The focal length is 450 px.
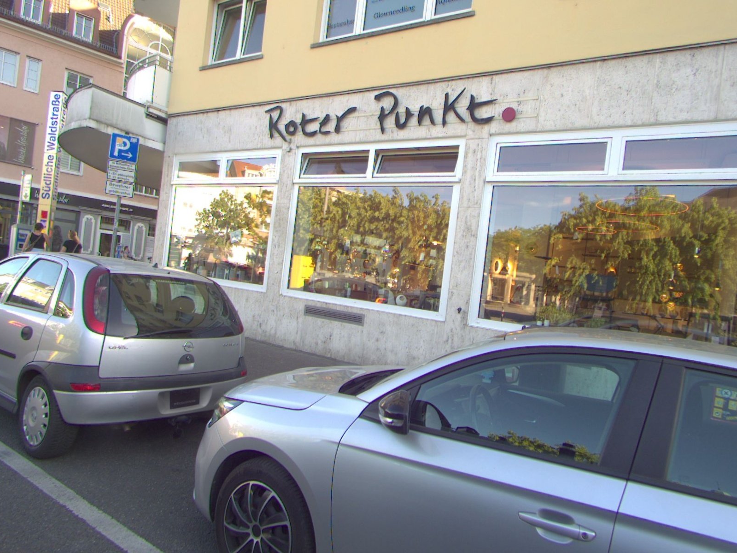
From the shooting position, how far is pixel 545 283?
1120cm

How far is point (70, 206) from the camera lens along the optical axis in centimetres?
2435

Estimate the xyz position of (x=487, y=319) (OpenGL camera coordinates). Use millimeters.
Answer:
(1687, -589, -6381)

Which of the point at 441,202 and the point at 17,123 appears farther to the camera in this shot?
the point at 17,123

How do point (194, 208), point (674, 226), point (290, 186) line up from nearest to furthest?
point (290, 186) < point (194, 208) < point (674, 226)

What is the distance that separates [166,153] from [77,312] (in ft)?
26.7

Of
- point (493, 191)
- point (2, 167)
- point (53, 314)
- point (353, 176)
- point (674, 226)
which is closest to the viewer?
point (53, 314)

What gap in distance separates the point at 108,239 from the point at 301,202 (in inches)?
1020

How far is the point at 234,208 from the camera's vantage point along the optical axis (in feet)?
38.6

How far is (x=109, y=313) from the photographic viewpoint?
331 cm

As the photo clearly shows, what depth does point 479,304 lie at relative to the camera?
633cm

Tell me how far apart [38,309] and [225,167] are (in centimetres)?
601

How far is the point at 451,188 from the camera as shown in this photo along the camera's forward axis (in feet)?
22.3

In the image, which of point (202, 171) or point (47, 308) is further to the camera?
point (202, 171)

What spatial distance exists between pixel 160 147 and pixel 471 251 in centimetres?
777

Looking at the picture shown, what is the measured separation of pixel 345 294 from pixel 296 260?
1347 mm

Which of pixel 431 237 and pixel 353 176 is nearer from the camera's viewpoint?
pixel 353 176

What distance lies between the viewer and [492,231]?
6607mm

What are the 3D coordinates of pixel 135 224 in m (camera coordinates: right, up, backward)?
(-13.01, 2.77, -26.08)

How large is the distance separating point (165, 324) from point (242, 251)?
18.2 feet

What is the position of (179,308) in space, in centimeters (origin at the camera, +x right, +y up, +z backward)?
(-154, -26, -379)

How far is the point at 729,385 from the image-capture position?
1.46 m

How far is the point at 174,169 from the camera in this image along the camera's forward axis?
1032 centimetres
